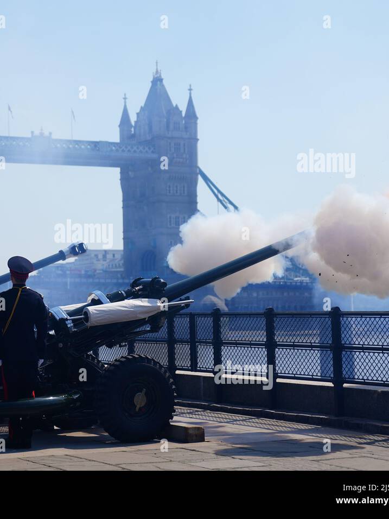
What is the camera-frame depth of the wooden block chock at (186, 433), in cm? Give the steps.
Opposite edges: (162, 434), (205, 437)
Physical span parallel to the image plane ~ 37.3 cm
Span in the image = sqrt((205 - 162)**2 + (437 - 434)**2) = 43 px
Focal length ~ 880 px
Depth = focal length * physical span / span in the image = 880 * 37.3 / 43 = 763.3 cm
